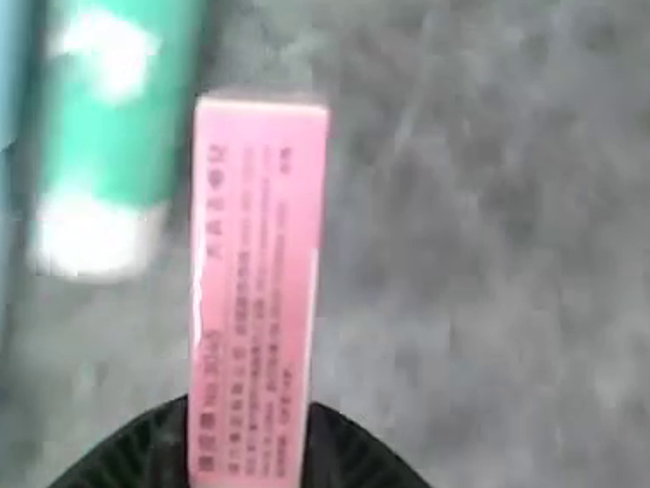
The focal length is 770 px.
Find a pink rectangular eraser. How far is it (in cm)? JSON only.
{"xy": [254, 268], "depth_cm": 10.4}
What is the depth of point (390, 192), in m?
0.142
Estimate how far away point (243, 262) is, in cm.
10.4
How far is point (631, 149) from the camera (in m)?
0.138
